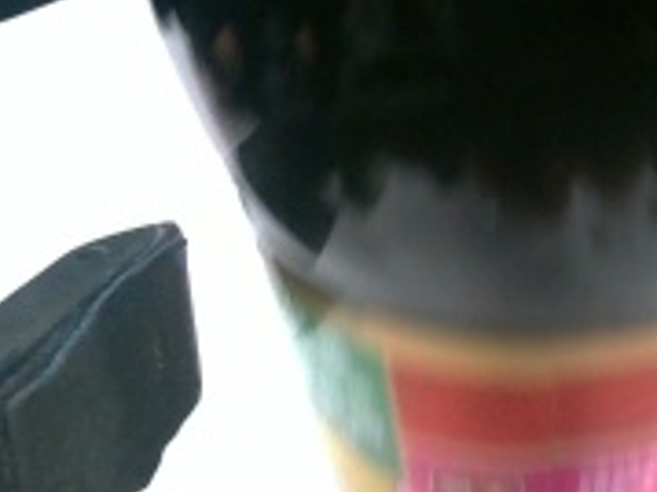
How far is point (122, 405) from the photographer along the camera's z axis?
8.2 centimetres

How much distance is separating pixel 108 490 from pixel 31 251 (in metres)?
0.23

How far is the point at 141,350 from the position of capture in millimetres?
86

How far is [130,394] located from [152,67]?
320mm

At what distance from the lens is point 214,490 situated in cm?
21.4

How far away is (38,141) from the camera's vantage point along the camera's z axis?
350 mm

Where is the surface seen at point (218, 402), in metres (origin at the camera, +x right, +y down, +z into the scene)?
(-0.029, 0.044, 0.235)

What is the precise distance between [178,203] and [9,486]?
0.795 ft

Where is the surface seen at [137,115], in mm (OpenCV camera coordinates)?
(-77, -55, 355)

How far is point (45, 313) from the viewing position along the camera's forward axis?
7.5 cm

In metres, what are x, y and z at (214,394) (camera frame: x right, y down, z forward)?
(-0.031, 0.042, 0.238)

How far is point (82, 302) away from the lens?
0.254 feet

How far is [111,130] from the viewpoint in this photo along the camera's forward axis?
34.8 centimetres

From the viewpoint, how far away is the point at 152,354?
8.8cm

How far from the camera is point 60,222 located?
0.31 m

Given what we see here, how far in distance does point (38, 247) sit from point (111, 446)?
0.758 ft
